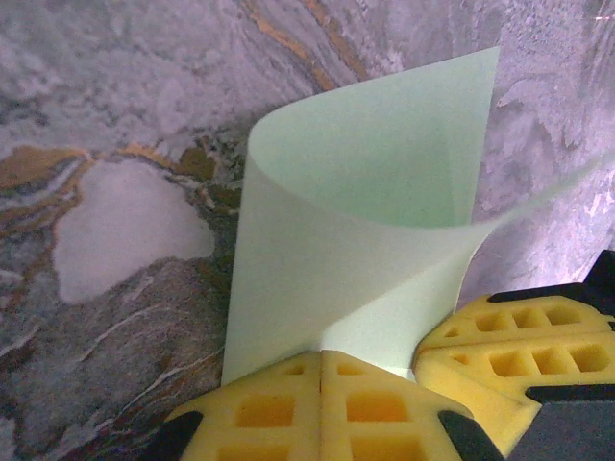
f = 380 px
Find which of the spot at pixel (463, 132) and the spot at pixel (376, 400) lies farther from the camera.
spot at pixel (463, 132)
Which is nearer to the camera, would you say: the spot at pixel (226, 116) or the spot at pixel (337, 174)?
spot at pixel (226, 116)
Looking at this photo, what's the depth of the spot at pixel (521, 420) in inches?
4.3
